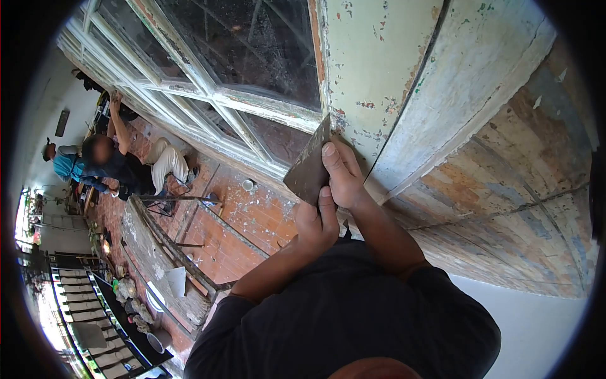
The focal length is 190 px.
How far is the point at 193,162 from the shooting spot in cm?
178.7

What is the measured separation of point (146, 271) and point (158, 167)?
1.137 metres

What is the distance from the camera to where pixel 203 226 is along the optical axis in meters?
1.584

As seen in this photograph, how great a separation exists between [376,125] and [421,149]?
0.179 feet

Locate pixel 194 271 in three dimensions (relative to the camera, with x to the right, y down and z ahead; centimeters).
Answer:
(-36.6, 24.0, 50.5)

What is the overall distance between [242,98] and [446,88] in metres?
0.277

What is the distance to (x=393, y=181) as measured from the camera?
28.6 centimetres

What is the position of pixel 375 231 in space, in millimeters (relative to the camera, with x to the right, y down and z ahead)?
(108, 58, 301)

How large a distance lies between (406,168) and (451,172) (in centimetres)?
8.4

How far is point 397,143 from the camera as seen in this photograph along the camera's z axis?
189 mm

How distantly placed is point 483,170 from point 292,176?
0.571 ft

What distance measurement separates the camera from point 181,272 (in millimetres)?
482

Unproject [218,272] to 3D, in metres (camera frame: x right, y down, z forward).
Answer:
(-0.778, 0.655, 1.442)

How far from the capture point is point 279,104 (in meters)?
0.252

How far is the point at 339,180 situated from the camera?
0.236 m

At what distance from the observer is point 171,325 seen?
4.345 ft

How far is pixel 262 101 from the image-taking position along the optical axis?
25.9 cm
